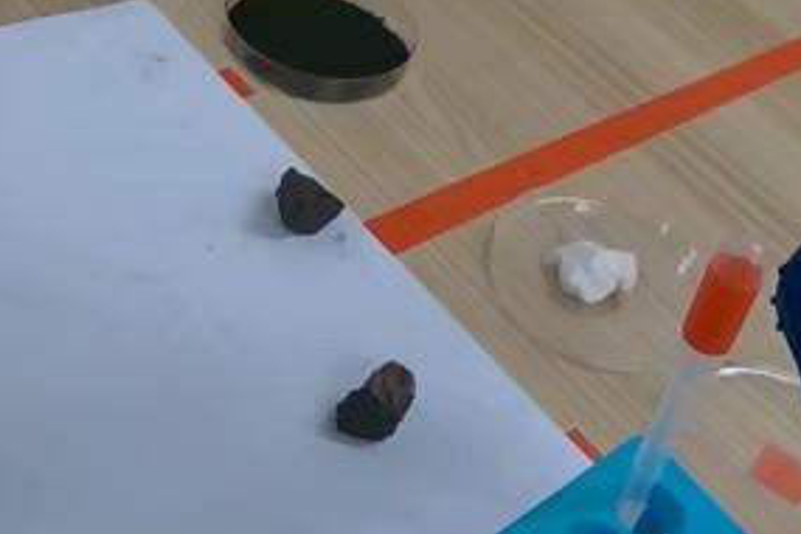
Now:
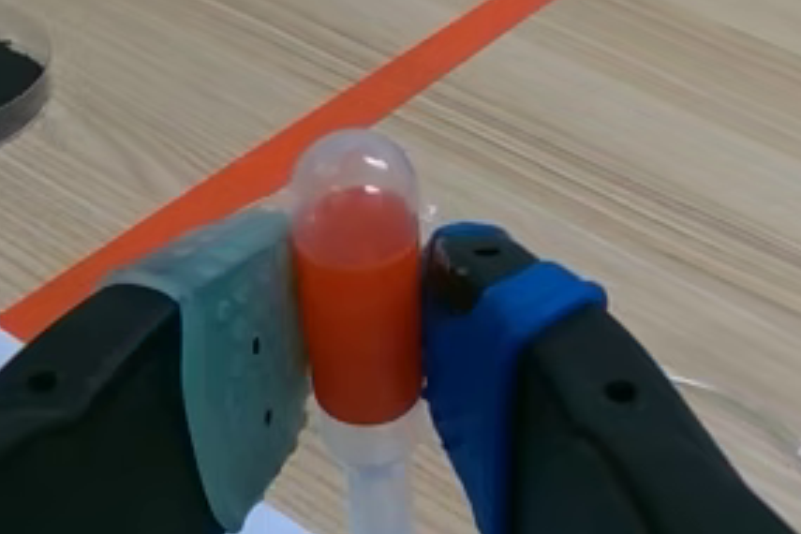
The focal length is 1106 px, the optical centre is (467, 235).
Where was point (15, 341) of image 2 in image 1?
[378, 242]
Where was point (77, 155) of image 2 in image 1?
[423, 119]
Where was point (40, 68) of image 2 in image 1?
[409, 49]
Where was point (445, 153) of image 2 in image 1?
[678, 182]
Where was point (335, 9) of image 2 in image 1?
[617, 47]
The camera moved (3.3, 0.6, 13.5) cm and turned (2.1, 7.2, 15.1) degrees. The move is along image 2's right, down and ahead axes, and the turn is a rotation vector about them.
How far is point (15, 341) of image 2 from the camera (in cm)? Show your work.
In image 1: (378, 242)
Lens distortion: small
With the camera's turn undone = (378, 242) rotated by (-2.1, -7.2, -15.1) degrees = (248, 325)
Disparity in x = 248 - 15 = 233 px
Pixels from centre = 248 - 467 = -219 px
Depth = (focal length · move right - pixels from centre · move ahead) / disparity = (1106 · 3.3 - (-219) · 13.5) / 233 = (3649.8 - (-2956.5)) / 233 = 6606.3 / 233 = 28.4 cm
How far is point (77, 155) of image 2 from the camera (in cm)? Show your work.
In image 1: (423, 119)
Lens distortion: small
With the camera's turn undone = (423, 119) rotated by (-2.1, -7.2, -15.1) degrees = (260, 192)
Disparity in x = 260 - 77 = 183 px
Pixels from centre = 260 - 467 = -207 px
Depth = (focal length · move right - pixels from centre · move ahead) / disparity = (1106 · 3.3 - (-207) · 13.5) / 183 = (3649.8 - (-2794.5)) / 183 = 6444.3 / 183 = 35.2 cm
